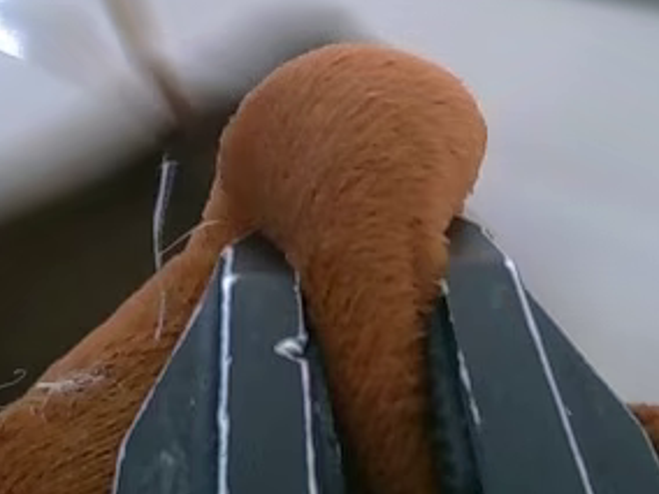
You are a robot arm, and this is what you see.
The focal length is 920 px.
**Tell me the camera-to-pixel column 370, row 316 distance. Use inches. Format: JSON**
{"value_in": 3}

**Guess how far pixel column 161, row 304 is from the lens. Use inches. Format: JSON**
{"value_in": 4}

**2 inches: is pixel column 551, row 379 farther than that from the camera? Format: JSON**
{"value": true}

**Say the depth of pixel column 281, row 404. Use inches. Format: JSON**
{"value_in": 3}

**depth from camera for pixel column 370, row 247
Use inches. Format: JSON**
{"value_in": 3}

